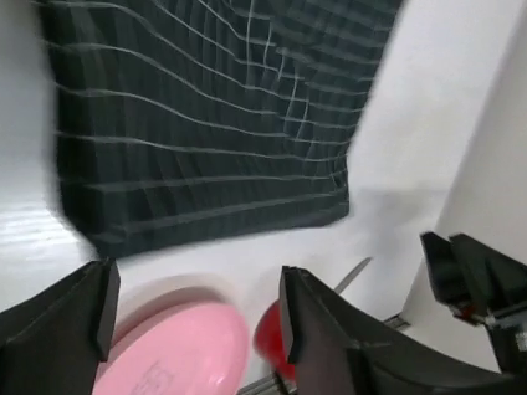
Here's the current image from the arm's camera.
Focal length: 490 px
The fingertips would draw even with the plate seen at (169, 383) after a forward move of 9.4 cm.
